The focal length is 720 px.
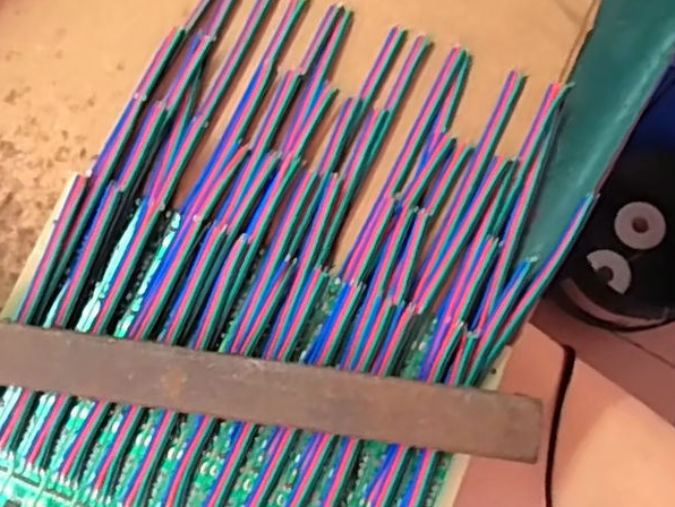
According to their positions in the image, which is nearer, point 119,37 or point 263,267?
point 263,267

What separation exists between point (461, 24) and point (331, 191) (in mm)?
82

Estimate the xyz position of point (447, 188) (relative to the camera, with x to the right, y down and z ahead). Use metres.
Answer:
(0.038, -0.022, 0.257)

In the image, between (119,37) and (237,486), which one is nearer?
(237,486)

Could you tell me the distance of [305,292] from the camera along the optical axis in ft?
0.80

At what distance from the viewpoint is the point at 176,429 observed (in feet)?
0.76

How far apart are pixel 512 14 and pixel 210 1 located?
111 millimetres

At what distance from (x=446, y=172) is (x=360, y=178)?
0.03 metres

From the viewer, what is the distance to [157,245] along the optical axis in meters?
0.25

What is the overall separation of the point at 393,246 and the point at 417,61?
2.84 inches

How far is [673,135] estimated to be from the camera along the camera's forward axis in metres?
0.92

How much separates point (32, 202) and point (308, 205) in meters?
0.10

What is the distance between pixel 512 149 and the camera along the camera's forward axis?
0.865 ft

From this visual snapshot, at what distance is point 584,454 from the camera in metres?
0.38

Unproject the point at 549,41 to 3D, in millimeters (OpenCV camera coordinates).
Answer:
(76, -76, 276)

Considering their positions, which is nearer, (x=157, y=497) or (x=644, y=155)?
(x=157, y=497)

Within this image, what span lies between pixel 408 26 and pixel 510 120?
2.03 inches

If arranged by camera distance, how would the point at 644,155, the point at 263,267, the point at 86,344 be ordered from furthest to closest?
the point at 644,155
the point at 263,267
the point at 86,344

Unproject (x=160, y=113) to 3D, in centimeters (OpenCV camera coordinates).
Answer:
(-6.3, -4.8, 25.6)

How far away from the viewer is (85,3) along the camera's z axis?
0.28m

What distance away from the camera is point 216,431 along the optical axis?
0.764ft

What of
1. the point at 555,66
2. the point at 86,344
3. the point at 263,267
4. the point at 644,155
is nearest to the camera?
the point at 86,344

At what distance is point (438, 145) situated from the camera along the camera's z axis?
0.862 ft
